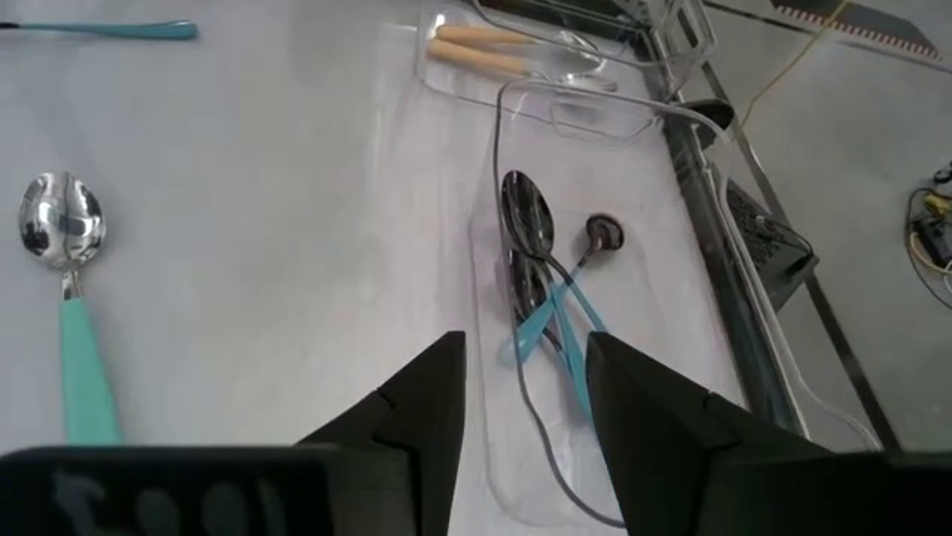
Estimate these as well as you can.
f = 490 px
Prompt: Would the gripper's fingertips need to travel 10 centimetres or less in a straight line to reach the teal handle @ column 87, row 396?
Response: no

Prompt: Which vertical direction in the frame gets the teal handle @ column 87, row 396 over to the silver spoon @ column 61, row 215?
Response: up

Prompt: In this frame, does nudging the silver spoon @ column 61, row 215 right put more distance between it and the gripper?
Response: no

